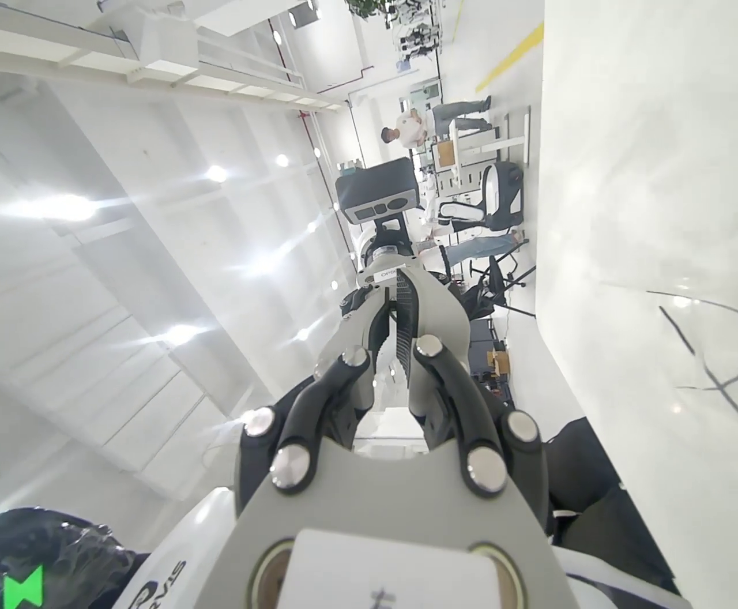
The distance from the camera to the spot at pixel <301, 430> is 0.07 meters.
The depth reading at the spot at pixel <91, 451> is 2.91 meters.
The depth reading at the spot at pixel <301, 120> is 6.13 meters.
